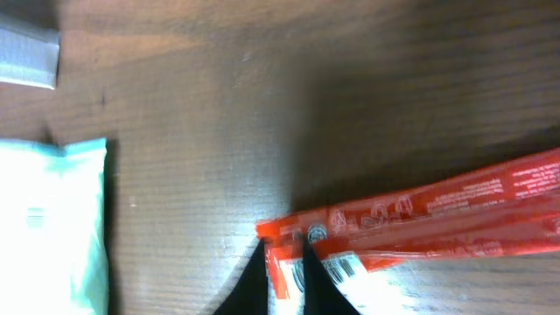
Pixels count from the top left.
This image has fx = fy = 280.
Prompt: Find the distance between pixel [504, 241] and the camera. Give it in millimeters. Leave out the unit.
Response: 87

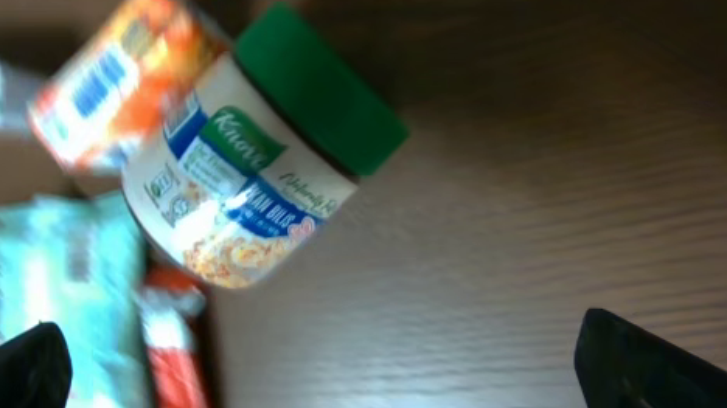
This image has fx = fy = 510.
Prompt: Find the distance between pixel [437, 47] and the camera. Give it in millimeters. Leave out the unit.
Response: 202

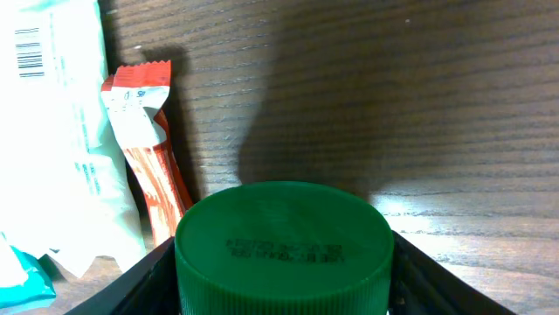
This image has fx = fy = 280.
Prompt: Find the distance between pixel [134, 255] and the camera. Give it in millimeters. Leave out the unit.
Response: 135

